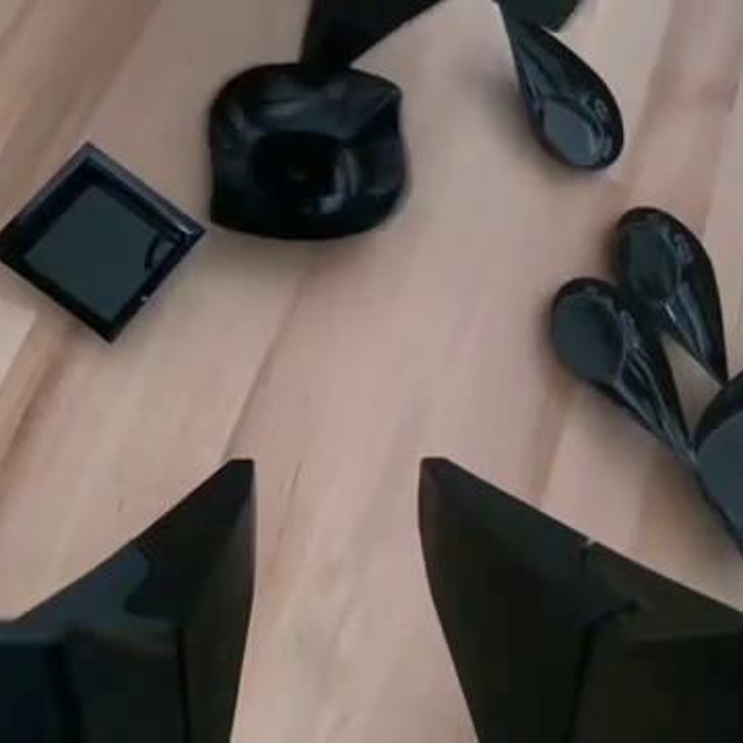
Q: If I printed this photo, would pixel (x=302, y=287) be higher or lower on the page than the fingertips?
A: Higher
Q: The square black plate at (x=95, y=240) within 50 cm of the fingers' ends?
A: Yes
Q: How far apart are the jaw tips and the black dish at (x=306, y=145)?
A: Roughly 208 mm
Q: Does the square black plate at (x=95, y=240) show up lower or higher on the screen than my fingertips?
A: Higher
